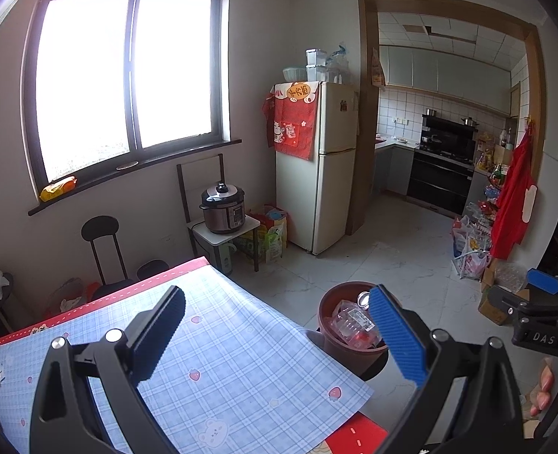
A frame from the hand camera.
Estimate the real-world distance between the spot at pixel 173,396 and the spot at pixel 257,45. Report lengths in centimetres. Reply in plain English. My estimate is 207 centimetres.
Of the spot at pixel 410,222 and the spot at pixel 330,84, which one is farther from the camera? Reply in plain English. The spot at pixel 410,222 lies farther out.
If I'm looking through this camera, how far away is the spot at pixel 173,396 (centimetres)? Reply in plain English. It's 34 centimetres away.
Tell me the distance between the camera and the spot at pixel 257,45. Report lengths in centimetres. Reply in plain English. Around 139 centimetres.
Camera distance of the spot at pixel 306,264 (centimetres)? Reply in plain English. I'd estimate 183 centimetres.
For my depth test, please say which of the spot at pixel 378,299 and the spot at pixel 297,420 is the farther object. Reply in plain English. It's the spot at pixel 297,420.
